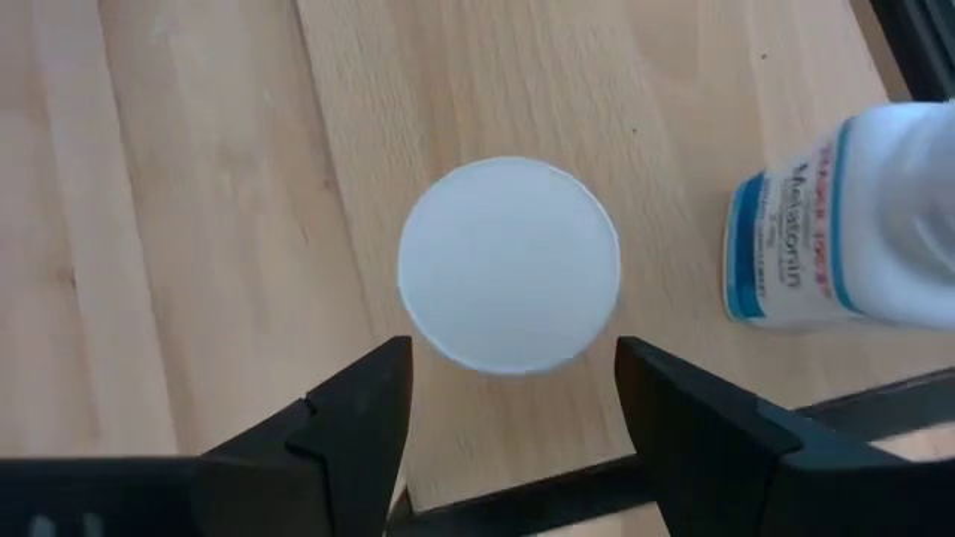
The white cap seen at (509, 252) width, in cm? approximately 4.5 cm
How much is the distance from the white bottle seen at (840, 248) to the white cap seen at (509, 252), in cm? approximately 7.7 cm
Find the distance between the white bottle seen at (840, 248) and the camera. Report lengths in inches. approximately 4.3 in
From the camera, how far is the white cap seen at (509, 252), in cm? approximately 9.9 cm
